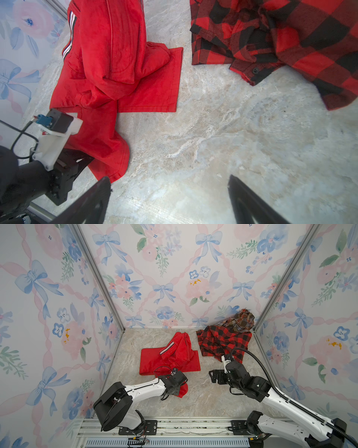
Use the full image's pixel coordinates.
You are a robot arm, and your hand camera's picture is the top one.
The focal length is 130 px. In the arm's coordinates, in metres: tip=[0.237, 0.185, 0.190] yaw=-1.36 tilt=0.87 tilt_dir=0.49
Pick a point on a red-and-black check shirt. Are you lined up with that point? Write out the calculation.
Red-and-black check shirt: at (290, 38)
Going straight down, the gripper lands at: (196, 169)
Error right in the picture ≈ 0.182 m
Error up in the picture ≈ 0.198 m
Picture right, in the arm's axes = (cos(yaw), sin(yaw)) = (cos(-1.36), sin(-1.36)) = (0.209, -0.978)
Picture up, in the arm's axes = (-sin(yaw), cos(yaw)) = (0.978, 0.209)
Move = error right * picture right + error up * picture up = 0.182 * (0.209, -0.978) + 0.198 * (0.978, 0.209) = (0.232, -0.137) m
Goal = tip + move = (0.237, 0.185) + (0.232, -0.137) = (0.469, 0.048) m
Length of the move = sqrt(0.232^2 + (-0.137)^2) = 0.269 m
Lined up (within 0.02 m)? 0.269 >= 0.02, so no
